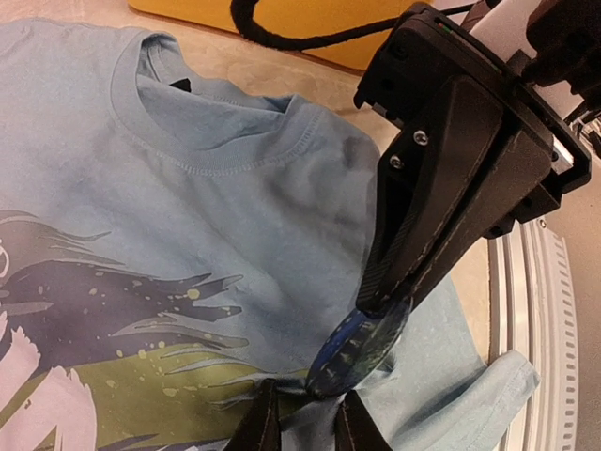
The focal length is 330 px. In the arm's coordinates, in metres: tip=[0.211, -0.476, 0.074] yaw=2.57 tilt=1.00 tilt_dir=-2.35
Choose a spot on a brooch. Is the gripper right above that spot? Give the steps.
Brooch: pixel (357, 350)
Where the gripper would land: (305, 390)
Offset right in the image ~ 0.011 m
Offset up in the image ~ 0.011 m
Image right, in the arm's axes = (cos(yaw), sin(yaw)) = (cos(2.57), sin(2.57)) = (-0.841, 0.541)
Image up, in the arm's axes = (-sin(yaw), cos(yaw)) = (-0.541, -0.841)
Move = offset right * image right + offset up * image up = 0.011 * (-0.841, 0.541) + 0.011 * (-0.541, -0.841) = (-0.015, -0.003) m
New position = tip + move = (0.211, -0.476) + (-0.015, -0.003) = (0.196, -0.479) m
Length of the move = sqrt((-0.015)**2 + (-0.003)**2) = 0.015 m
Lined up (within 0.02 m)? 0.015 < 0.02, so yes
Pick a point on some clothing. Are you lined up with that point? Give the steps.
Clothing: pixel (236, 216)
Where the gripper would land: (305, 390)
Offset right in the image ~ -0.020 m
Offset up in the image ~ 0.094 m
Image right, in the arm's axes = (cos(yaw), sin(yaw)) = (cos(2.57), sin(2.57)) = (-0.841, 0.541)
Image up, in the arm's axes = (-sin(yaw), cos(yaw)) = (-0.541, -0.841)
Move = offset right * image right + offset up * image up = -0.020 * (-0.841, 0.541) + 0.094 * (-0.541, -0.841) = (-0.034, -0.090) m
New position = tip + move = (0.211, -0.476) + (-0.034, -0.090) = (0.177, -0.566) m
Length of the move = sqrt((-0.034)**2 + (-0.090)**2) = 0.096 m
Lined up (within 0.02 m)? 0.096 >= 0.02, so no
